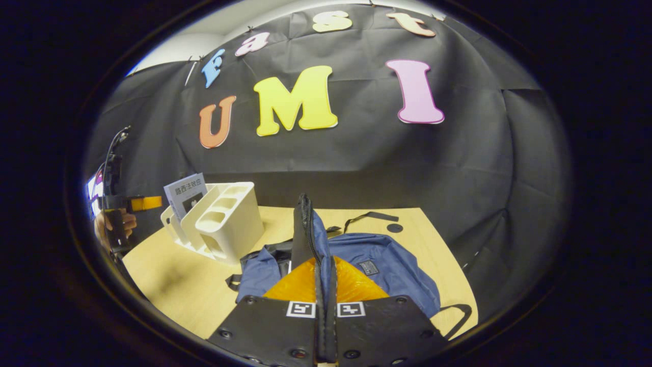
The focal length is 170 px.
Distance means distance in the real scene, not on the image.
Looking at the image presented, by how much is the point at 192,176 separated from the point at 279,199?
1.323 ft

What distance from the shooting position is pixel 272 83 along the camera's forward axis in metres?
0.536

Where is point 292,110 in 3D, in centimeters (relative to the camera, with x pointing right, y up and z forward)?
(-12.1, 39.2, 56.6)

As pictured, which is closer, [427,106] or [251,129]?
[427,106]

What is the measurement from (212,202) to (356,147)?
548 mm

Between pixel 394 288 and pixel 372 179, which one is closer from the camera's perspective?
pixel 394 288

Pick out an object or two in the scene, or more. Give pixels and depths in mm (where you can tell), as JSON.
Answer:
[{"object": "bookshelf", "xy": [229, 219], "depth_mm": 358}, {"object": "blue schoolbag", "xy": [387, 265], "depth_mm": 328}, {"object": "wooden table", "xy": [173, 274]}]

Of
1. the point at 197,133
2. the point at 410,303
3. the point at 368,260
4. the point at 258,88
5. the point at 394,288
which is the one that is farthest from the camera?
the point at 197,133

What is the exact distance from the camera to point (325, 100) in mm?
513

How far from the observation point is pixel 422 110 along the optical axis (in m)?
0.405

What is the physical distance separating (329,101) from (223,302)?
2.490ft

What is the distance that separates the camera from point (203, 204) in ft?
1.496

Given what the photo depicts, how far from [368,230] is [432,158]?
0.366m

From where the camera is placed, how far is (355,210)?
26.60 inches

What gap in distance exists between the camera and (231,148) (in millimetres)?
707

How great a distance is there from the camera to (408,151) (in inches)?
19.72

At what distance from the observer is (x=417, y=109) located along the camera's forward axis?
16.08 inches

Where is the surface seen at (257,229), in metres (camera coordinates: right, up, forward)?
(-0.214, -0.113, 0.510)
